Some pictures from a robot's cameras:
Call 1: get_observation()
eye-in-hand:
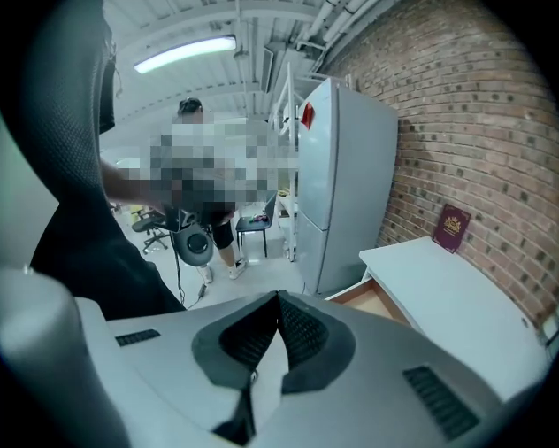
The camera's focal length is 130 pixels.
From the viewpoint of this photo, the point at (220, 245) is 43.5 inches away.
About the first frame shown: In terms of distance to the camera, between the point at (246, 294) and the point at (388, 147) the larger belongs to the point at (246, 294).
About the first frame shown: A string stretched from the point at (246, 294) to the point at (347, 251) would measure 37.3 inches.
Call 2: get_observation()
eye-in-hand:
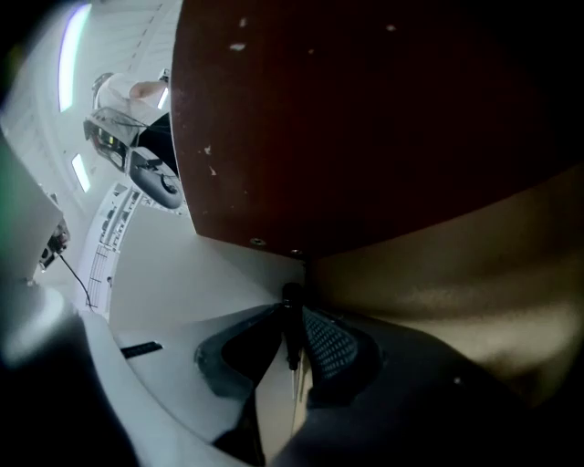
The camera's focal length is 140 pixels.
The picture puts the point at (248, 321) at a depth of 2.4 inches.
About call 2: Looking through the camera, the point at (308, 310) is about 3.0 inches away.
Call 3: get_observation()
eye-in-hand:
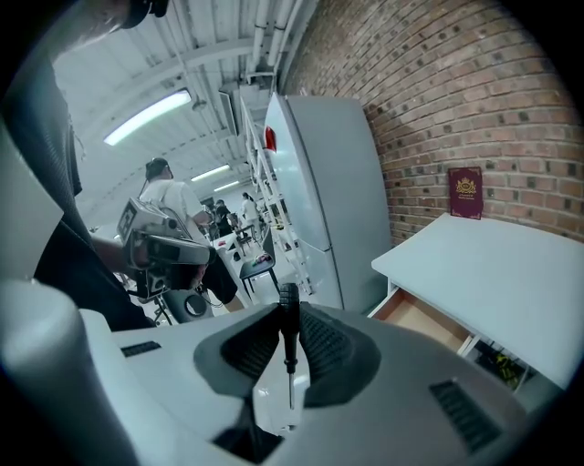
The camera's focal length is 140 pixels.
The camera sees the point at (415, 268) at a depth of 11.6 inches.
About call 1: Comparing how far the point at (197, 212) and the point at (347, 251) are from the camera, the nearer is the point at (197, 212).
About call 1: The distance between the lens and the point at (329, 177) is 25.9 inches.
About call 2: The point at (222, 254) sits 4.1 inches from the camera.
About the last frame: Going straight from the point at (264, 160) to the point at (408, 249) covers 42.9 inches.
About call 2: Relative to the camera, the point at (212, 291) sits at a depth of 3.7 inches.
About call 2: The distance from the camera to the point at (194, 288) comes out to 3.9 inches.
